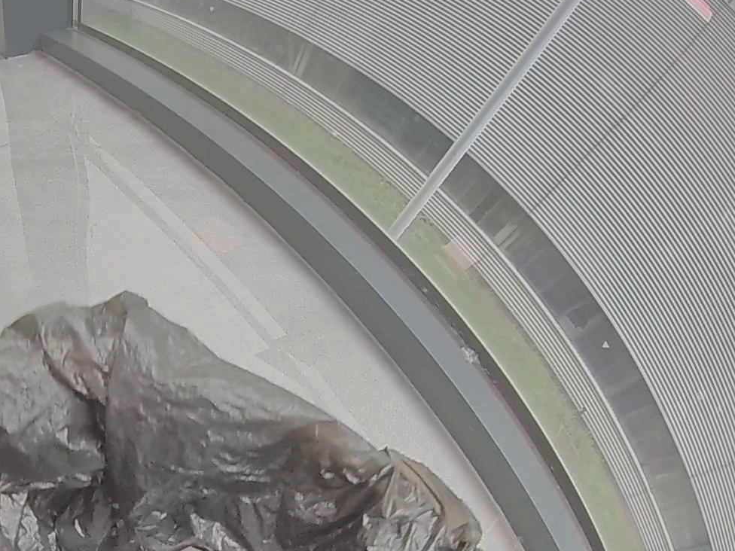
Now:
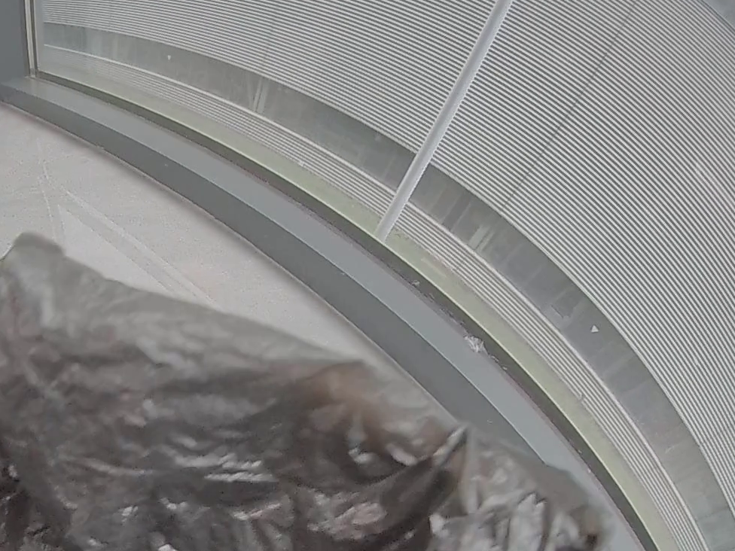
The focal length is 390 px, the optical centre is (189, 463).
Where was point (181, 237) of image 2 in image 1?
[207, 215]
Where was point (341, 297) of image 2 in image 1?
[351, 293]
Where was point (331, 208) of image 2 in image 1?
[354, 204]
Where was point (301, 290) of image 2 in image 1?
[314, 281]
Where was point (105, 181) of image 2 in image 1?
[137, 148]
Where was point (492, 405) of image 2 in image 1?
[475, 413]
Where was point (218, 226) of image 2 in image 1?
[243, 207]
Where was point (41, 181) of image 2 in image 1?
[75, 142]
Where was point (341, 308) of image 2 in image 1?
[349, 303]
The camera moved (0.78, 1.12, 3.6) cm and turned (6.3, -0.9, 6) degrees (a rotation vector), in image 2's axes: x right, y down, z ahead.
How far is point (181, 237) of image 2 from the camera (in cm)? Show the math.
In image 1: (207, 215)
Lens distortion: too large to triangulate
Estimated depth ≈ 40.1 cm
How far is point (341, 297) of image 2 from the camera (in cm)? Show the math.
In image 1: (351, 293)
Lens distortion: too large to triangulate
Estimated depth ≈ 37.3 cm
